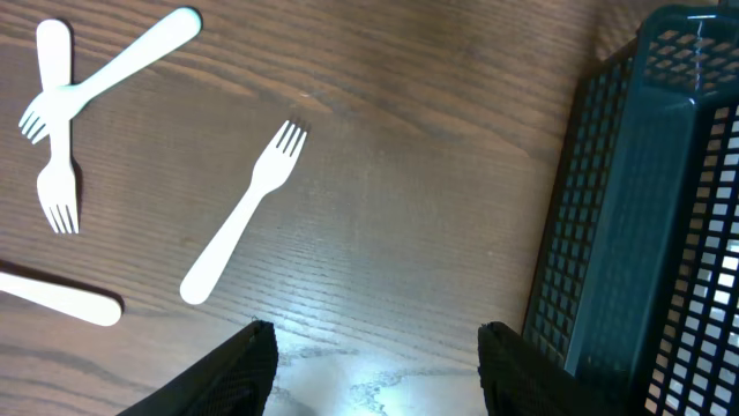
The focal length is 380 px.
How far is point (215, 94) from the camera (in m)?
0.29
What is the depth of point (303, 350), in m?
0.30
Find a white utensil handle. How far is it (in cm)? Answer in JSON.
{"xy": [86, 305], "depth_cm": 29.0}
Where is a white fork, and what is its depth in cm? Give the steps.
Location: (275, 162)
Edges: (185, 299), (299, 128)
Size in the image = √((299 − 185)² + (299 − 128)²) = 206 px
True size ≈ 16.2 cm
Distance = focal length × true size ÷ size in the image = 380 × 16.2 ÷ 206 = 29.9 cm
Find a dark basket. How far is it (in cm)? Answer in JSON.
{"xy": [632, 319], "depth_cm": 30.8}
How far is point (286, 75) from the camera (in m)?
0.29
